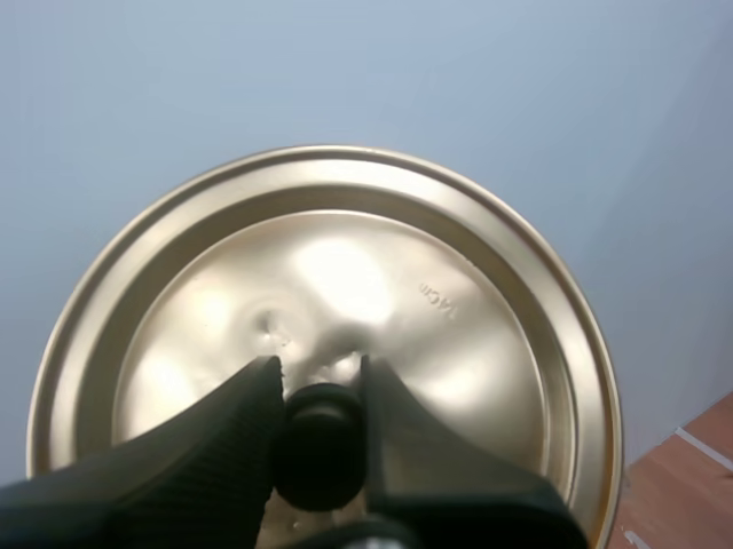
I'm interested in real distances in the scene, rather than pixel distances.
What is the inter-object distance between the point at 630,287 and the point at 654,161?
13.4cm

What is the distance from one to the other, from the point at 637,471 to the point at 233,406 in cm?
69.0

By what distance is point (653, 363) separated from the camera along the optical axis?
54.5 cm

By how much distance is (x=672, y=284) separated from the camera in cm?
50.9

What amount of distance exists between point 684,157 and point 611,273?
0.452 feet

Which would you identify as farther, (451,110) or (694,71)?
(694,71)

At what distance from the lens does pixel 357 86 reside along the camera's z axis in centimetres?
30.8

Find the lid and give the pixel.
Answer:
(345, 297)

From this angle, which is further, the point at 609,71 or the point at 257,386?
the point at 609,71

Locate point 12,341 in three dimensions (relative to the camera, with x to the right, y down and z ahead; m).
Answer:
(-0.228, 0.043, 0.277)

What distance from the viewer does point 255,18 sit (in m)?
0.275

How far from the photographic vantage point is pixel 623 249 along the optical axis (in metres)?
0.459

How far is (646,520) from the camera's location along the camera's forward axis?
0.551 meters

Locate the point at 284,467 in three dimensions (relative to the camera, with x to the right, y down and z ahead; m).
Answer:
(-0.023, 0.050, 0.113)

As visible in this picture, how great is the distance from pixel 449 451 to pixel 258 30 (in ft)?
0.940

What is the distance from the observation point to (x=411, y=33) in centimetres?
31.1

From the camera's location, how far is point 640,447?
602 millimetres

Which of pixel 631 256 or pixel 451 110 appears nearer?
pixel 451 110
